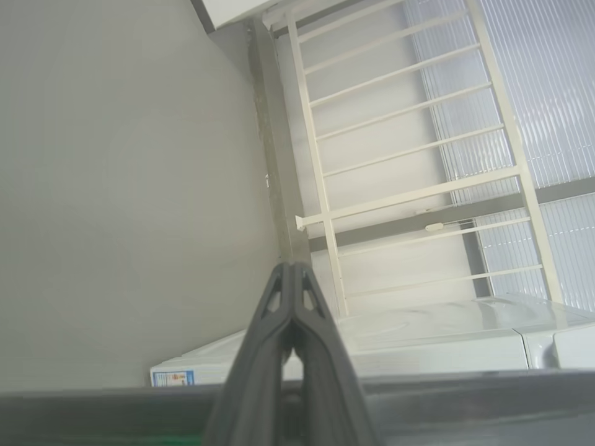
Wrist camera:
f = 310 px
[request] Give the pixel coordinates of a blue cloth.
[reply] not visible
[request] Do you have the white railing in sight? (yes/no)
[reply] yes
